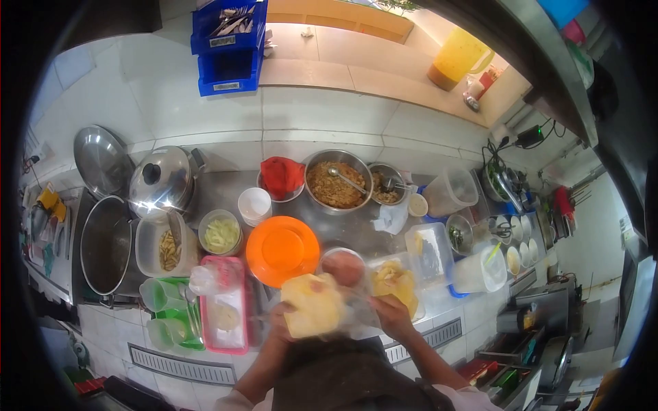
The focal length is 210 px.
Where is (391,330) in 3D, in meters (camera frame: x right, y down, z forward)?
(0.112, 0.270, 0.399)

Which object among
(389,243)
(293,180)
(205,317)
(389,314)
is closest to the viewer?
(389,314)

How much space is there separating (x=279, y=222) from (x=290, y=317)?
25.6 centimetres

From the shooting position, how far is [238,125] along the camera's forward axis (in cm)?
55.7

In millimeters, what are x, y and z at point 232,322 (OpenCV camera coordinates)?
(-312, 332, 485)

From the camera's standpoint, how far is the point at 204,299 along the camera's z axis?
46.9 centimetres

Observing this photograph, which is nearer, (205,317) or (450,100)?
(205,317)

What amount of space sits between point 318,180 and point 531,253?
1.37 metres

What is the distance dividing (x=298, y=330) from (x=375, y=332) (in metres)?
0.29

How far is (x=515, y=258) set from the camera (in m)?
0.86

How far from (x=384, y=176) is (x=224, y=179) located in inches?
23.77

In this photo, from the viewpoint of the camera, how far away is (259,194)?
1.834 ft

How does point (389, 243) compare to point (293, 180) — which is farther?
point (389, 243)

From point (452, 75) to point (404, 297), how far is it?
2.802ft

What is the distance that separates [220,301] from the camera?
0.51m

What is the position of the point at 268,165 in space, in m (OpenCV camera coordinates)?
(-0.233, -0.136, 0.638)

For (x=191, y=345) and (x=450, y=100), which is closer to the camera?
(x=191, y=345)

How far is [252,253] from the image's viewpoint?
509 mm

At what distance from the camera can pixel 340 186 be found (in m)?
0.68

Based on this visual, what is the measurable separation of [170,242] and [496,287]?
3.570 ft

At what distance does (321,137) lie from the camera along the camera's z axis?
2.091 feet

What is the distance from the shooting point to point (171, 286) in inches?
18.29

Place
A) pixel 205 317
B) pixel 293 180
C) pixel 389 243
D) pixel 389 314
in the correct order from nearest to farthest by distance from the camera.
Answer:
pixel 389 314
pixel 205 317
pixel 293 180
pixel 389 243
